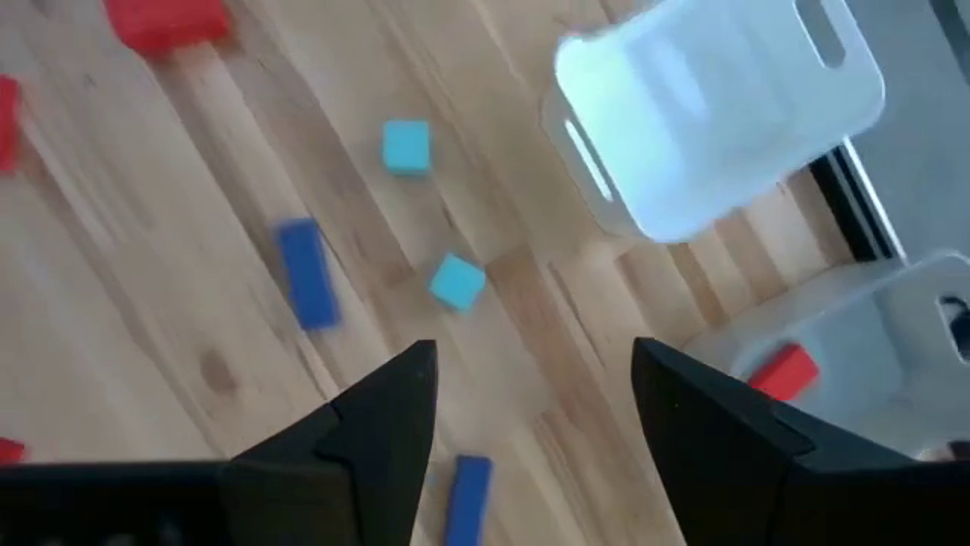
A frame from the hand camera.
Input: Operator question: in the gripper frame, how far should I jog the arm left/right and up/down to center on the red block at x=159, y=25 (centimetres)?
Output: Left 22.2 cm and up 9.5 cm.
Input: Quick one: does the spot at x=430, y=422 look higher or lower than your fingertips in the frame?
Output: Lower.
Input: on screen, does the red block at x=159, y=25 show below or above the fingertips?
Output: Above.
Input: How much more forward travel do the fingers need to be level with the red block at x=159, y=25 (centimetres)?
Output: Roughly 24.6 cm.
